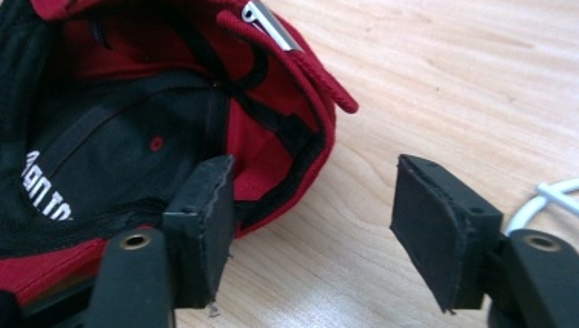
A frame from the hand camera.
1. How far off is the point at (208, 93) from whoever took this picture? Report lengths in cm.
19.0 cm.
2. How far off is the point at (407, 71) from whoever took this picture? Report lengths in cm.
22.3 cm.
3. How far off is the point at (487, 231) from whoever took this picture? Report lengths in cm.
6.9 cm.
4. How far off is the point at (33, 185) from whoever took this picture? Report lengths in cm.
16.8 cm.
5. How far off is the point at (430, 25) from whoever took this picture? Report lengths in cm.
25.5 cm.
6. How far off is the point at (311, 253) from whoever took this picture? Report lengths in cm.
15.0 cm.
